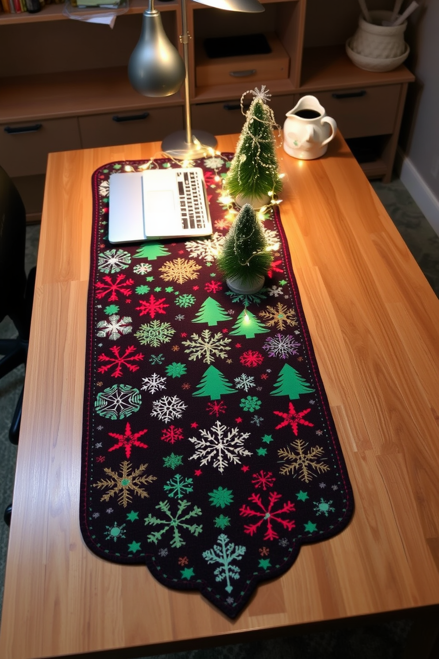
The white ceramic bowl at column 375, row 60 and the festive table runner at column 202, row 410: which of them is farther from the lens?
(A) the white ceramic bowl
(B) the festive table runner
A
